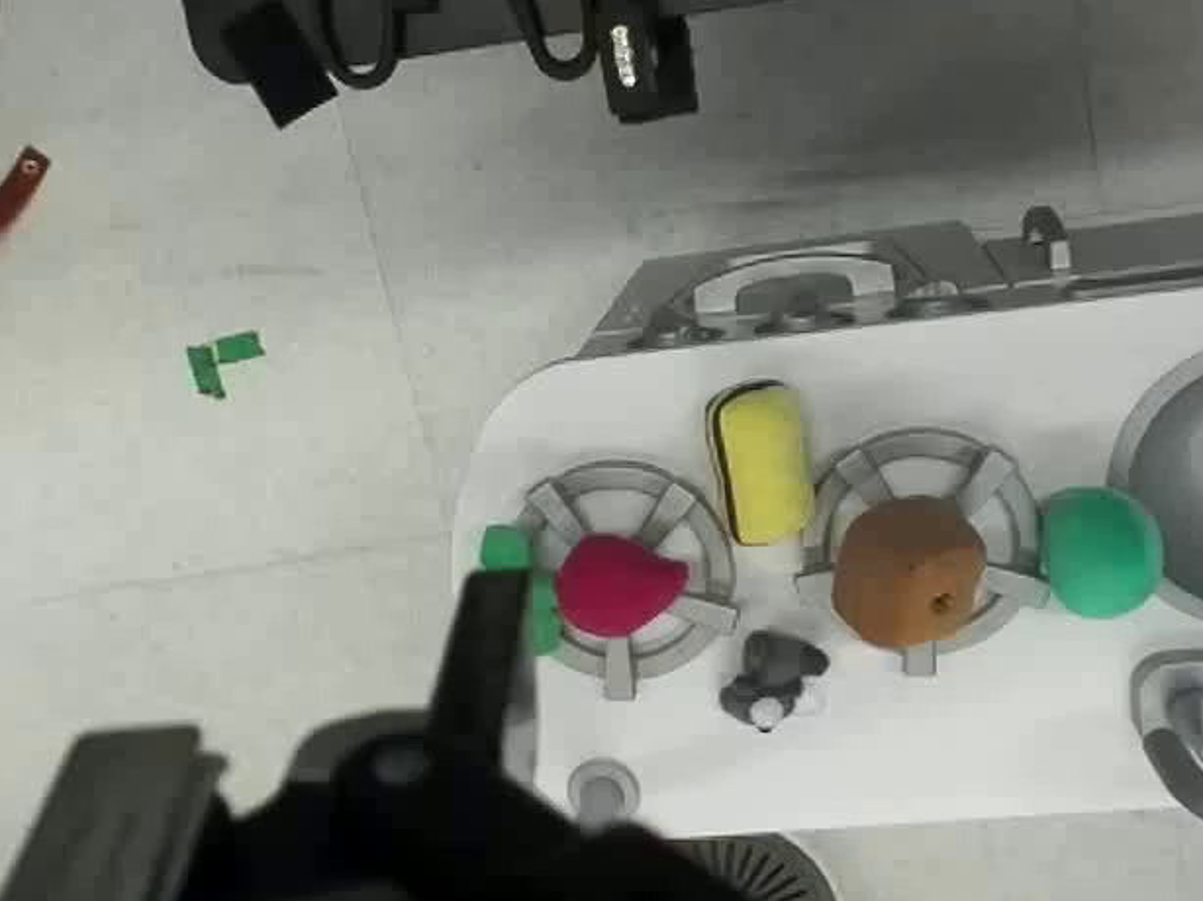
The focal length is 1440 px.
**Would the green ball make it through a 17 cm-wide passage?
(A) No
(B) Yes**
B

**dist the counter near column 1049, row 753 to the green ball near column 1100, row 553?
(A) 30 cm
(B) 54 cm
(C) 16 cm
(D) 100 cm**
C

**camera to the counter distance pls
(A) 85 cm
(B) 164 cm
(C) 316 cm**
A

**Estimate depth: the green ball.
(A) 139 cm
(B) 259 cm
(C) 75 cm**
C

